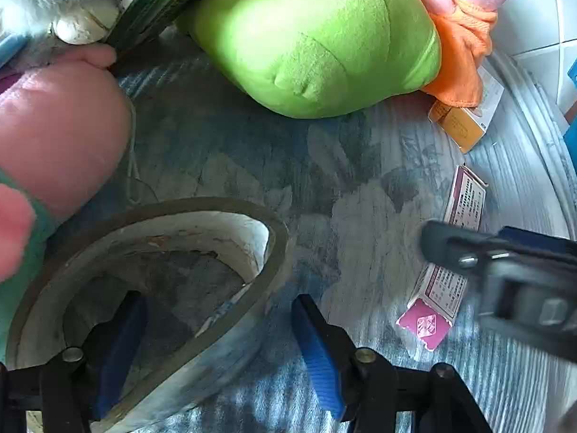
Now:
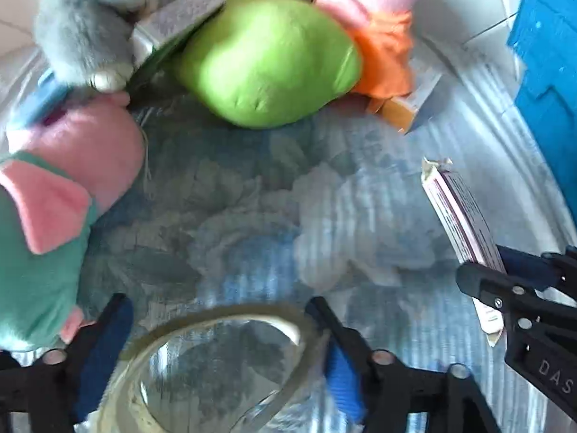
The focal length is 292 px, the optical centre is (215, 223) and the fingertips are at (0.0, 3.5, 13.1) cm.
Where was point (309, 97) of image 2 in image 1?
[372, 87]
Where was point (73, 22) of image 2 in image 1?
out of view
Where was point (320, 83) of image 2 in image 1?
[392, 71]
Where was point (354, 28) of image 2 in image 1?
[435, 11]
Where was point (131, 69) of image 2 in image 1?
[116, 11]
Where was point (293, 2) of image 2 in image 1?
out of view
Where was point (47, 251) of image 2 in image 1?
out of view
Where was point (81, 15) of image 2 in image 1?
out of view
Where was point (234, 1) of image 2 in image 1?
out of view
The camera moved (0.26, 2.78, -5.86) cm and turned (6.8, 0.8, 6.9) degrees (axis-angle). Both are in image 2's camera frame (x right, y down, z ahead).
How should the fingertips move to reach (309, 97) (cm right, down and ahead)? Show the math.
In image 1: (372, 87)
Lens distortion: too large to triangulate
Estimated depth ≈ 18.2 cm
Right of the camera ≈ 6.5 cm
Down from the camera ≈ -8.7 cm
Offset = (right, down, depth) - fingertips = (6.5, -8.7, 18.2) - (0.0, 3.5, 13.1) = (6.5, -12.2, 5.1) cm
Between the fingers? no
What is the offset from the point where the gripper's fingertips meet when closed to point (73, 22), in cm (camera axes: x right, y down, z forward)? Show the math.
In image 1: out of view, so can't triangulate
Estimated depth ≈ 11.6 cm
Right of the camera ≈ -7.7 cm
Down from the camera ≈ -10.9 cm
Offset = (right, down, depth) - fingertips = (-7.7, -10.9, 11.6) - (0.0, 3.5, 13.1) = (-7.7, -14.4, -1.5) cm
Between the fingers? no
